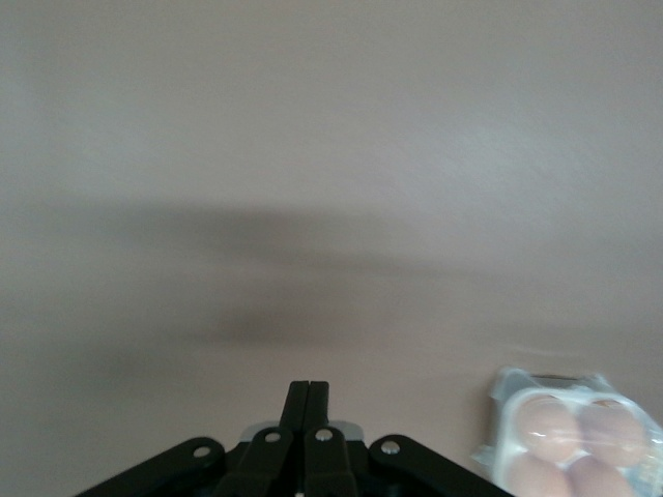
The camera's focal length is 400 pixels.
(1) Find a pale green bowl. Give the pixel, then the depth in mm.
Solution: Not in the image
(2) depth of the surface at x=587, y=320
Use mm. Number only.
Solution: 319
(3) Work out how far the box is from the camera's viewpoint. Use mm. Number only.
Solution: 287
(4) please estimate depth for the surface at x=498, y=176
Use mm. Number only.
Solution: 303
